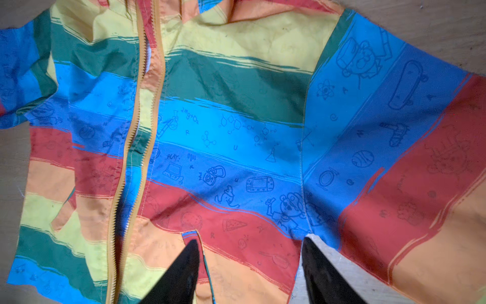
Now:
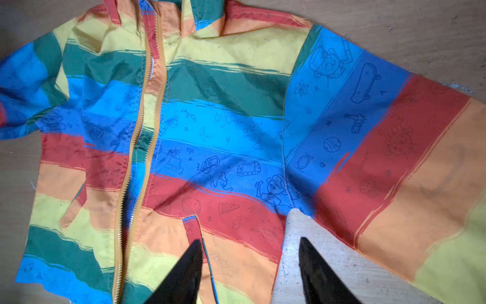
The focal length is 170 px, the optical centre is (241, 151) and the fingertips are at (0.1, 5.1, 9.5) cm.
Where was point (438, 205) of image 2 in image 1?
out of view
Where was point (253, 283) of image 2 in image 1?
out of view
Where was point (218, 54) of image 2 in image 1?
[226, 44]
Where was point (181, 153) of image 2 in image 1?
[181, 159]
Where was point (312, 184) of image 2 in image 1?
[336, 204]
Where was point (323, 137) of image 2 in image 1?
[352, 150]
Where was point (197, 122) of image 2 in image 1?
[199, 126]
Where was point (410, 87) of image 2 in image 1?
[469, 91]
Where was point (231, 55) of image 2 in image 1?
[241, 47]
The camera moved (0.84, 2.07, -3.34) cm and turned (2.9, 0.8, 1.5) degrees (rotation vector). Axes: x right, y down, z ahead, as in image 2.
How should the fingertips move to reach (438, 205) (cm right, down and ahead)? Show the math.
In image 1: out of view, so can't triangulate
Depth by eye ≈ 17.0 cm
Right of the camera ≈ 19.7 cm
Down from the camera ≈ 5.0 cm
From the fingertips = (right, down, depth) - fingertips = (19.7, 5.0, 17.0) - (0.1, 5.1, 9.5) = (19.6, -0.1, 7.5) cm
Is that point where the fingertips would close? no
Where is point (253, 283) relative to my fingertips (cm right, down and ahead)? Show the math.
In image 1: out of view, so can't triangulate
Depth by eye ≈ 21.7 cm
Right of the camera ≈ 1.5 cm
Down from the camera ≈ 15.7 cm
From the fingertips = (right, down, depth) - fingertips = (1.5, 15.7, 21.7) - (0.1, 5.1, 9.5) = (1.4, 10.6, 12.2) cm
Is that point where the fingertips would close? no
